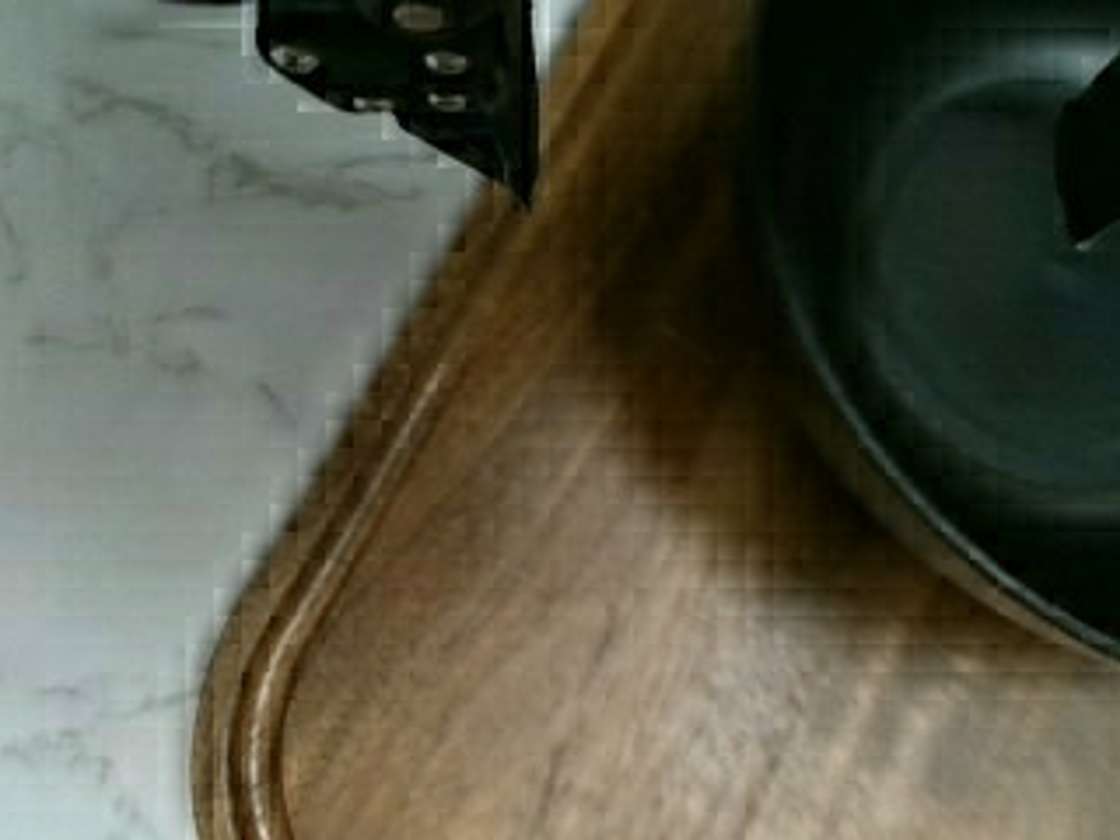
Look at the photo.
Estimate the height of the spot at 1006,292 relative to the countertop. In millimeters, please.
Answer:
19 millimetres
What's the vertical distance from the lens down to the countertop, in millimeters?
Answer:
230 millimetres
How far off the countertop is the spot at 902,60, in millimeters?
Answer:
30 millimetres
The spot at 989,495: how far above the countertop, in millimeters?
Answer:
20 millimetres
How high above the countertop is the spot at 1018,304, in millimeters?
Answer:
19 millimetres
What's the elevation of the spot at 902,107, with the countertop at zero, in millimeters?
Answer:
25 millimetres
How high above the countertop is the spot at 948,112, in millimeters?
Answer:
23 millimetres
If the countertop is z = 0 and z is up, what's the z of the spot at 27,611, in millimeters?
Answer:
0 millimetres
